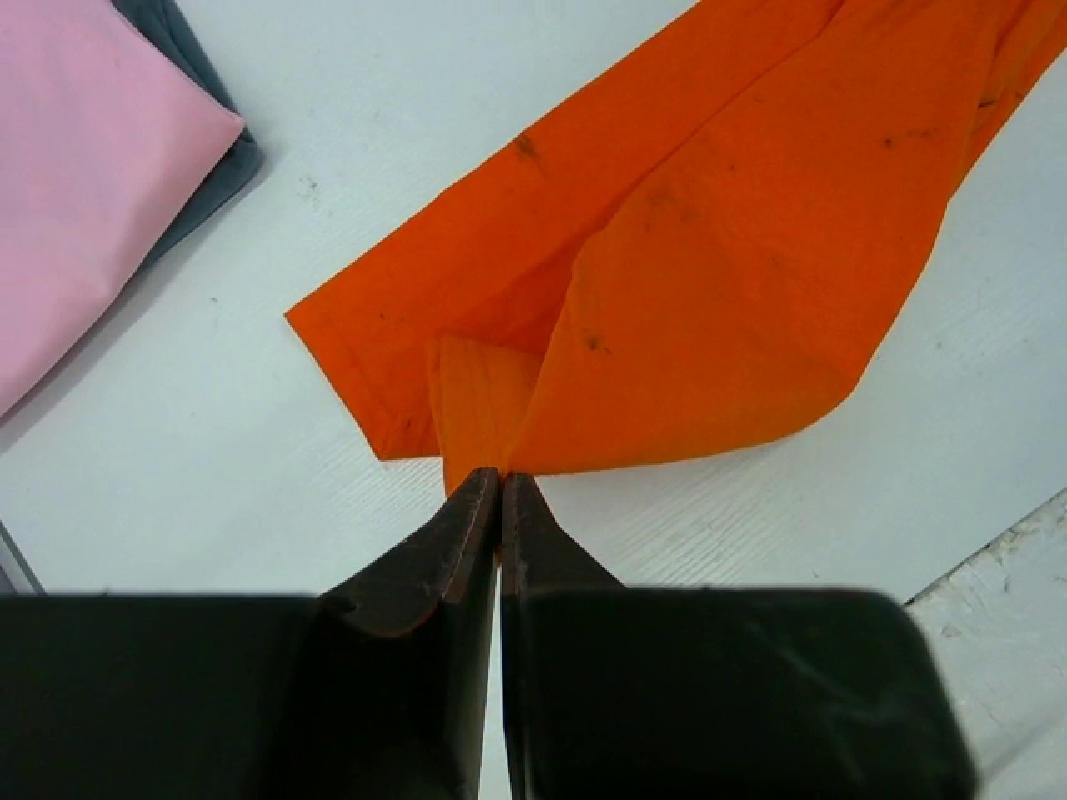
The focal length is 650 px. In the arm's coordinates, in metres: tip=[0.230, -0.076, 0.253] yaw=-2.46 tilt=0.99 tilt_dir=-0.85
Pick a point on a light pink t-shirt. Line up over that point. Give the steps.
Light pink t-shirt: pixel (112, 137)
Going straight down, the gripper lands at: (542, 483)
Error right in the picture ≈ -0.237 m
Error up in the picture ≈ 0.191 m
Picture right, in the arm's axes = (cos(yaw), sin(yaw)) = (cos(-2.46), sin(-2.46)) = (-0.777, -0.630)
Picture up, in the arm's axes = (-sin(yaw), cos(yaw)) = (0.630, -0.777)
Move = error right × picture right + error up × picture up = -0.237 × (-0.777, -0.630) + 0.191 × (0.630, -0.777) = (0.304, 0.001) m
New position = tip + move = (0.230, -0.076) + (0.304, 0.001) = (0.534, -0.075) m
Length of the move = √(0.304² + 0.001²) = 0.304 m
Already lined up (within 0.02 m)? 0.304 ≥ 0.02, so no
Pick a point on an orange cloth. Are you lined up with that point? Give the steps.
Orange cloth: pixel (679, 267)
Going straight down, the gripper lands at: (542, 483)
Error right in the picture ≈ 0.079 m
Error up in the picture ≈ 0.121 m
Picture right, in the arm's axes = (cos(yaw), sin(yaw)) = (cos(-2.46), sin(-2.46)) = (-0.777, -0.630)
Picture up, in the arm's axes = (-sin(yaw), cos(yaw)) = (0.630, -0.777)
Move = error right × picture right + error up × picture up = 0.079 × (-0.777, -0.630) + 0.121 × (0.630, -0.777) = (0.015, -0.144) m
New position = tip + move = (0.230, -0.076) + (0.015, -0.144) = (0.245, -0.220) m
Length of the move = √(0.015² + (-0.144)²) = 0.145 m
Lined up (within 0.02 m)? 0.145 ≥ 0.02, so no
